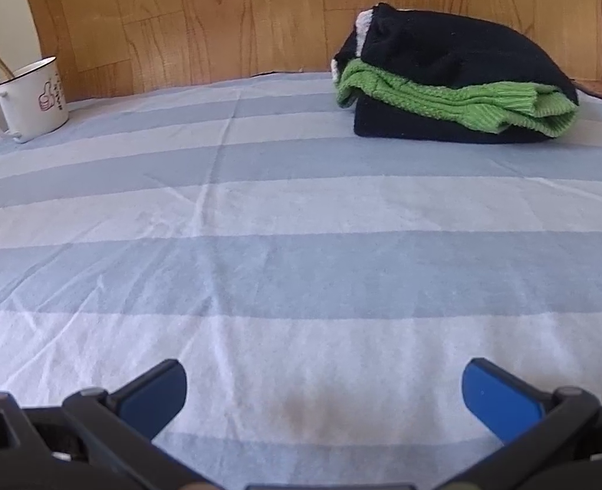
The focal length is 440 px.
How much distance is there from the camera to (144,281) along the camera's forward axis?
220 mm

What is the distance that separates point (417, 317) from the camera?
0.183 metres

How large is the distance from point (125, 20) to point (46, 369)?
1.540 ft

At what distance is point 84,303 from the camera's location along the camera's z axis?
0.700ft

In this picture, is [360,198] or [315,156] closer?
[360,198]

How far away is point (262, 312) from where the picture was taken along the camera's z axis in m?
0.196

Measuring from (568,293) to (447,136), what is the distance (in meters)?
0.161

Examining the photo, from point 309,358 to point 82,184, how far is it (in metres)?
0.253

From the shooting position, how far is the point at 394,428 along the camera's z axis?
145 millimetres

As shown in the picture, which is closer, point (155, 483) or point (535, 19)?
point (155, 483)

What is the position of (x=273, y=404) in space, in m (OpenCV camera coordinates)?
(-0.011, 0.060, 0.159)

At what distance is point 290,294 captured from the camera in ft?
0.665

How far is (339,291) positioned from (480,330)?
0.066m

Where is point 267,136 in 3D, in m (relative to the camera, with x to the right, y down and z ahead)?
(-0.027, -0.086, 0.343)

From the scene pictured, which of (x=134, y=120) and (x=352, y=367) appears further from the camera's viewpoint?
(x=134, y=120)

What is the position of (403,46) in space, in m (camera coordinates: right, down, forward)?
(0.074, -0.148, 0.298)

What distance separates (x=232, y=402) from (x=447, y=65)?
0.272m

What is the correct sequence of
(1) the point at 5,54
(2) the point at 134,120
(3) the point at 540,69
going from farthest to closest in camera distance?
(1) the point at 5,54, (2) the point at 134,120, (3) the point at 540,69

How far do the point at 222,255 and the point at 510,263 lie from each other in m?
0.149

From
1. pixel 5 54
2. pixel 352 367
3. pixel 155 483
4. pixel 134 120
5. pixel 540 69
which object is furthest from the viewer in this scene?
pixel 5 54

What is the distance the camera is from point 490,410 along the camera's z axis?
0.367ft

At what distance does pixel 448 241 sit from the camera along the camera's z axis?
0.218m

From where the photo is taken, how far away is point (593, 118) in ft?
1.109
